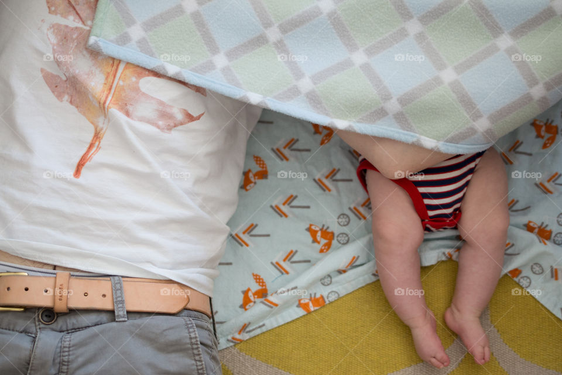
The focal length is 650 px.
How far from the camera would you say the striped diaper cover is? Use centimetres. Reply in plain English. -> About 80.1 cm from the camera.
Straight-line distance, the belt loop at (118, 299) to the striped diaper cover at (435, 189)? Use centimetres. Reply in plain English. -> Straight line: 39.8 cm.
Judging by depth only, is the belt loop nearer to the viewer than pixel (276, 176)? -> Yes.
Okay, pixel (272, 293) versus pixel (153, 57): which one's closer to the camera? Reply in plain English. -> The closer one is pixel (153, 57).
